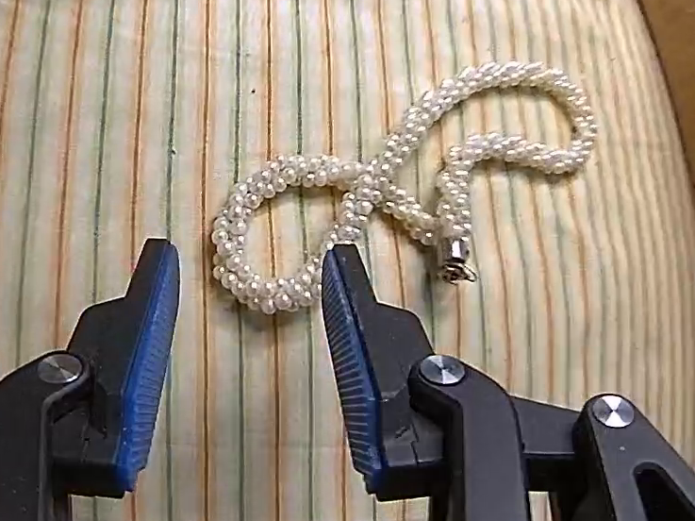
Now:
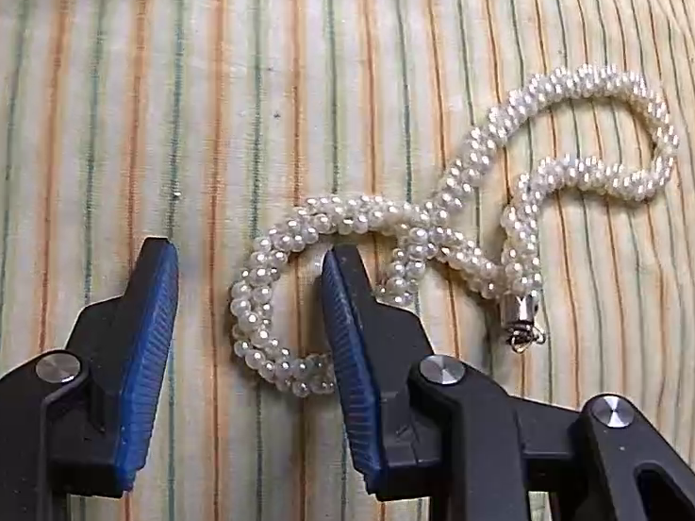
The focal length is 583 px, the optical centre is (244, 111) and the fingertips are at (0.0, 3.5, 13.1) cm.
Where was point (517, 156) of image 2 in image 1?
[450, 131]
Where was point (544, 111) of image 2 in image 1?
[475, 96]
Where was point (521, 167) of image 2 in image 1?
[453, 140]
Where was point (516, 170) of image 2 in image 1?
[449, 142]
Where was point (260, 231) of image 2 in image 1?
[239, 180]
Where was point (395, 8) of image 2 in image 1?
[350, 9]
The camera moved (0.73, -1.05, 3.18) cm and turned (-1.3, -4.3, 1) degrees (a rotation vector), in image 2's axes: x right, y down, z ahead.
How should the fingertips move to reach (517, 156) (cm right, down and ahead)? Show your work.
Match in image 1: (450, 131)
Lens distortion: significant, but it mostly cancels in the depth
With the camera's turn undone = (450, 131) rotated by (1.3, 4.3, -1) degrees = (501, 114)
Disparity in y = 114 - 156 = -42 px
Pixels from centre = 114 - 111 = 3 px
Depth = (focal length * move down - pixels from centre * move ahead) / disparity = (583 * (-1.05) - 3 * 3.18) / (-42) = (-612.15 - 9.54) / (-42) = -621.69 / (-42) = 14.8 cm
Right of the camera: about 7.5 cm
Down from the camera: about 1.2 cm
Offset = (right, down, depth) - fingertips = (7.5, 1.2, 14.8) - (0.0, 3.5, 13.1) = (7.5, -2.3, 1.7) cm
Would the fingertips close on that exact spot? no
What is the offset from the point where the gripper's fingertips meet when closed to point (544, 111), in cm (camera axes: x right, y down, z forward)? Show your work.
Match in image 1: (475, 96)
Lens distortion: significant, but it mostly cancels in the depth
With the camera's turn undone = (475, 96) rotated by (1.3, 4.3, -1) degrees = (527, 77)
Disparity in y = 77 - 111 = -34 px
Pixels from centre = 77 - 111 = -34 px
Depth = (focal length * move down - pixels from centre * move ahead) / disparity = (583 * (-1.05) - (-34) * 3.18) / (-34) = (-612.15 - (-108.12)) / (-34) = -504.03 / (-34) = 14.8 cm
Right of the camera: about 8.4 cm
Down from the camera: about 0.0 cm
Offset = (right, down, depth) - fingertips = (8.4, 0.0, 14.8) - (0.0, 3.5, 13.1) = (8.4, -3.5, 1.7) cm
Would the fingertips close on that exact spot? no
